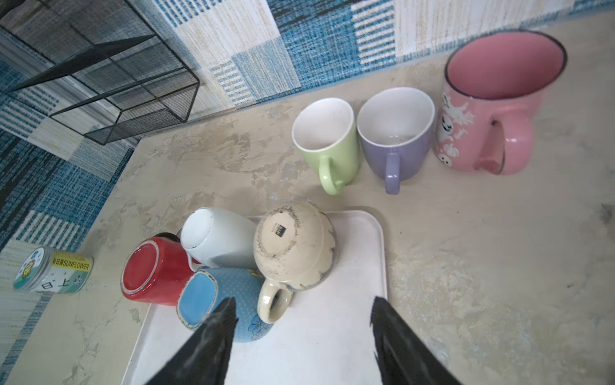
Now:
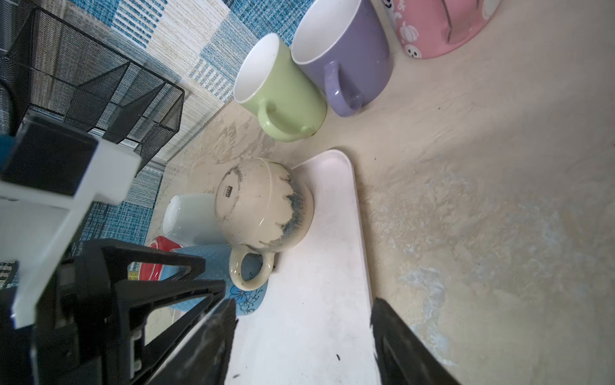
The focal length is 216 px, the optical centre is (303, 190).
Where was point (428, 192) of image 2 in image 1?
[443, 277]
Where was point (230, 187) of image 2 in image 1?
[282, 227]
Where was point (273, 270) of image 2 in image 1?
[289, 305]
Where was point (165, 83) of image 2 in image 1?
[183, 67]
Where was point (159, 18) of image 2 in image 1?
[205, 10]
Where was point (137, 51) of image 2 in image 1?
[164, 26]
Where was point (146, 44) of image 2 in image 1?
[178, 25]
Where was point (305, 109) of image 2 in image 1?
[348, 169]
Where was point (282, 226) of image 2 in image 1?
[321, 274]
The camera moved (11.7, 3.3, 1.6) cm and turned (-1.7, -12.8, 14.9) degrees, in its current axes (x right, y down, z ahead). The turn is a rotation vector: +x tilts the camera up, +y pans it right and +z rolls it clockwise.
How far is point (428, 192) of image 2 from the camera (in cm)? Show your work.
In image 1: (443, 277)
Lens distortion: small
Corrected for the turn = (443, 277) rotated by (1.7, 12.8, -14.9) degrees = (545, 234)
Shift in x = 545 - 428 = 117 px
Pixels from centre = 545 - 303 = 242 px
Depth = (focal length * move right - pixels from centre * move ahead) / shift = (216 * 11.7 - 242 * 1.6) / 117 = (2527.2 - 387.2) / 117 = 2140 / 117 = 18.3 cm
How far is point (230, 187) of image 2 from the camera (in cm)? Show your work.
In image 1: (282, 227)
Lens distortion: small
Corrected for the turn = (282, 227) rotated by (1.7, 12.8, -14.9) degrees = (339, 219)
Shift in x = 339 - 230 = 109 px
Pixels from centre = 339 - 303 = 36 px
Depth = (focal length * move right - pixels from centre * move ahead) / shift = (216 * 11.7 - 36 * 1.6) / 109 = (2527.2 - 57.6) / 109 = 2469.6 / 109 = 22.7 cm
